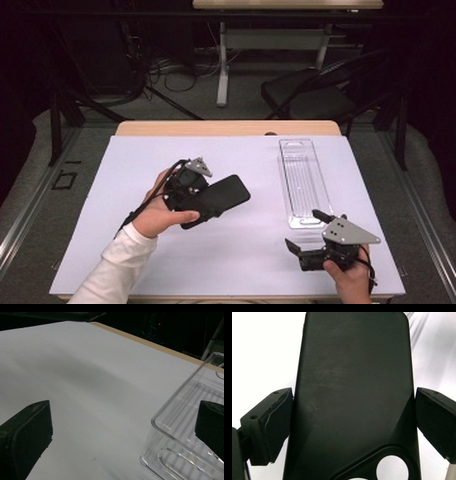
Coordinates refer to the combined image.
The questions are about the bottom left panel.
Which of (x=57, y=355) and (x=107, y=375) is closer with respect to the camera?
(x=107, y=375)

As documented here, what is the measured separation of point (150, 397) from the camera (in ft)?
0.959

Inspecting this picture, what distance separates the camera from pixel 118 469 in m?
0.183

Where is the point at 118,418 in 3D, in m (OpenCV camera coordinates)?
(0.011, 0.037, 0.245)

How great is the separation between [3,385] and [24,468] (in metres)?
0.281

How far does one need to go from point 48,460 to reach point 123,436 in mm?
103

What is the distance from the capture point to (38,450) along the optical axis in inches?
2.81

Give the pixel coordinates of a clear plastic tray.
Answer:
(180, 423)

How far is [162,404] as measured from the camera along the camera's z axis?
0.921ft

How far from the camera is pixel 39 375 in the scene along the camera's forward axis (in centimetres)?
31.4

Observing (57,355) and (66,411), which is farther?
(57,355)

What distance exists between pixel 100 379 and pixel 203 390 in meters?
0.217

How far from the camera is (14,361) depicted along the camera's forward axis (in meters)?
0.348

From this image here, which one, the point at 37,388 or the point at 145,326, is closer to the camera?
the point at 37,388

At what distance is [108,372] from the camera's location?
34.9 centimetres

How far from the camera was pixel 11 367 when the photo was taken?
12.88 inches

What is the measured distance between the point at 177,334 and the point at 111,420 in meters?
1.762

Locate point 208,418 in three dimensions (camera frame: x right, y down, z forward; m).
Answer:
(0.052, 0.012, 0.083)
